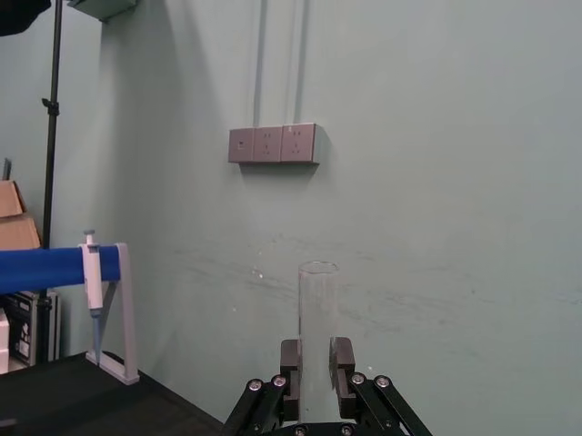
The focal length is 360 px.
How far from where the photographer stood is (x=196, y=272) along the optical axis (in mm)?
1085

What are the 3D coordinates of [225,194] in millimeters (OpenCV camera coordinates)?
(-193, -82, 1011)

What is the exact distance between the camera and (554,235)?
0.581 meters

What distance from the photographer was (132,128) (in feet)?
4.198

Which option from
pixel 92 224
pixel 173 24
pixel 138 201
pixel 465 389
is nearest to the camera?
pixel 465 389

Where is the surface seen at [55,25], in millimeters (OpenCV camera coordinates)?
(-703, -585, 1046)

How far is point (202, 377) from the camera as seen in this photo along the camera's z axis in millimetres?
1078

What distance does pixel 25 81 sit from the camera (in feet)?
6.132

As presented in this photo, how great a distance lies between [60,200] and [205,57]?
104.8 cm

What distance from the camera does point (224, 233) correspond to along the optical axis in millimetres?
1016

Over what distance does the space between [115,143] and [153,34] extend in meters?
0.419

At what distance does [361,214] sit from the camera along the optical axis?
0.778 meters

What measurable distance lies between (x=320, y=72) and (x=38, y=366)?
89.2cm

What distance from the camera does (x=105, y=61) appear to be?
139.0 cm

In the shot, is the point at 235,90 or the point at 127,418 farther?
the point at 235,90

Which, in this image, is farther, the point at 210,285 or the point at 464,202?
the point at 210,285

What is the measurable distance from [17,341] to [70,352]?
211mm

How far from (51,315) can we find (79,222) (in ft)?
1.380

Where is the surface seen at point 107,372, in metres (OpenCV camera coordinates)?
(-0.394, 0.315, 0.749)

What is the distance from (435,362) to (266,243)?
0.472 m

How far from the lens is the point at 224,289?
1.018m

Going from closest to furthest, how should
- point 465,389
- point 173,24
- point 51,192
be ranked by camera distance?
1. point 465,389
2. point 51,192
3. point 173,24

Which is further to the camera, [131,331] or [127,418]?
[131,331]
